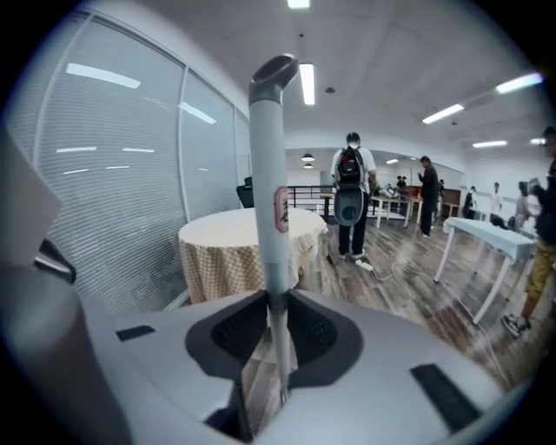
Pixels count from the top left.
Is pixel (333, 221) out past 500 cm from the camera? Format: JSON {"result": false}
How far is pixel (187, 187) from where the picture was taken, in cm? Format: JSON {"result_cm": 107.0}
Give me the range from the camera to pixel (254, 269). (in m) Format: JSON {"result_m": 0.507}
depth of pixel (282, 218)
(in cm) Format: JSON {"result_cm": 9.0}
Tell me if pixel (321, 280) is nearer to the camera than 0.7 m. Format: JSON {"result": false}
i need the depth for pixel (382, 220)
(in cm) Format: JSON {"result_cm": 349.9}
